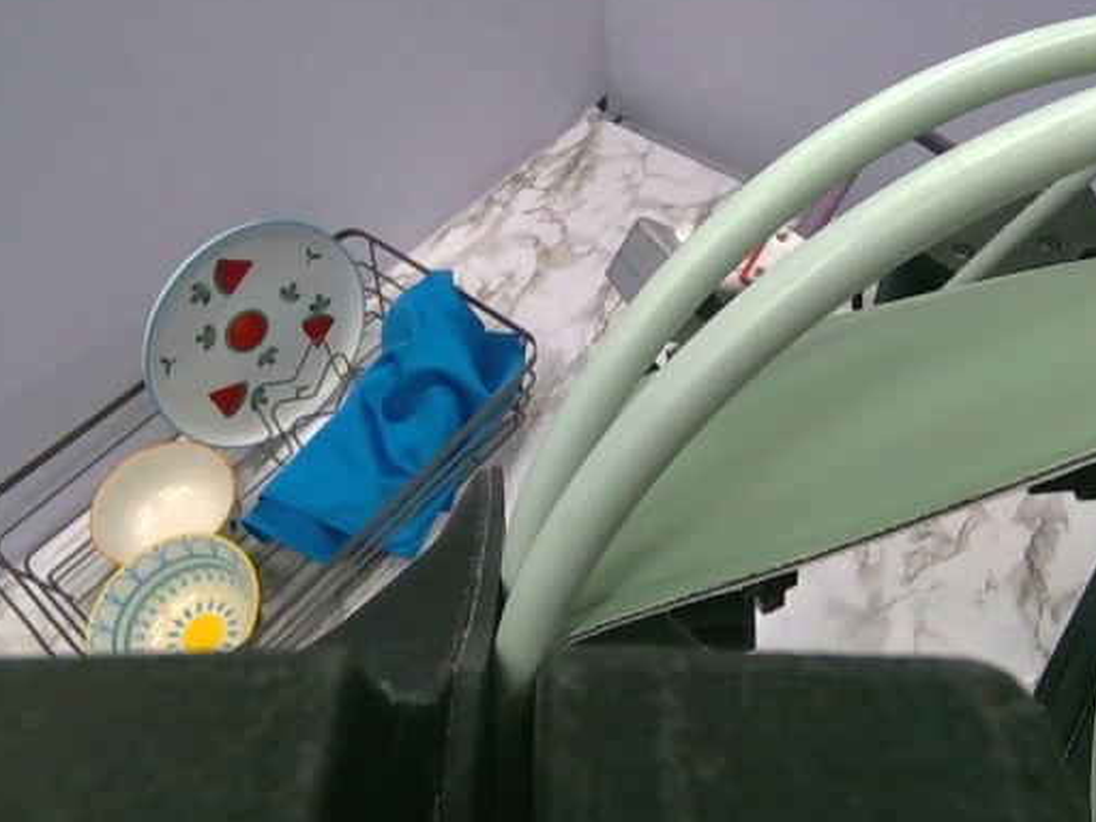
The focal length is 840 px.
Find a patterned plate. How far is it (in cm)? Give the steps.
Location: (254, 316)
Edges: (167, 419), (339, 247)
Apparent span = sqrt((339 - 167)**2 + (419 - 247)**2) = 243 px
True span ~ 20.1 cm
Distance = focal length * true span / apparent span = 840 * 20.1 / 243 = 69.5 cm
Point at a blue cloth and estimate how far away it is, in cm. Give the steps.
Location: (438, 370)
Edges: (258, 535), (475, 318)
Apparent span = sqrt((475 - 258)**2 + (535 - 318)**2) = 307 px
True span ~ 23.9 cm
Distance = focal length * true span / apparent span = 840 * 23.9 / 307 = 65.4 cm
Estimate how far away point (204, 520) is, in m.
0.67
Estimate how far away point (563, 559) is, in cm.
7.3
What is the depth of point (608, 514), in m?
0.07
